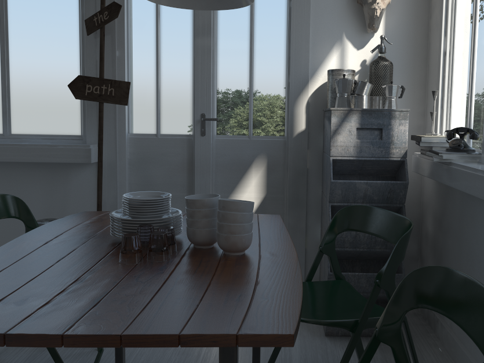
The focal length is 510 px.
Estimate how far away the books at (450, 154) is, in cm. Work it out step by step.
Edges: (426, 151), (480, 155)
Actual span ~ 31.6 cm
Span in pixels = sqrt((480 - 426)**2 + (155 - 151)**2) = 54 px
Depth = focal length * actual span / span in pixels = 510 * 31.6 / 54 = 298.4 cm
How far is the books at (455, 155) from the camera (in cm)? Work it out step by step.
Edges: (422, 154), (481, 156)
Actual span ~ 34.3 cm
Span in pixels = sqrt((481 - 422)**2 + (156 - 154)**2) = 59 px
Depth = focal length * actual span / span in pixels = 510 * 34.3 / 59 = 296.5 cm
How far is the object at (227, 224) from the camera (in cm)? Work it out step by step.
Edges: (186, 224), (253, 224)
Actual span ~ 26.4 cm
Span in pixels = 253 - 186 = 67 px
Depth = focal length * actual span / span in pixels = 510 * 26.4 / 67 = 201.0 cm
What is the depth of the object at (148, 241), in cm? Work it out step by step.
Edges: (121, 243), (175, 243)
Actual span ~ 20.7 cm
Span in pixels = 175 - 121 = 54 px
Depth = focal length * actual span / span in pixels = 510 * 20.7 / 54 = 195.5 cm
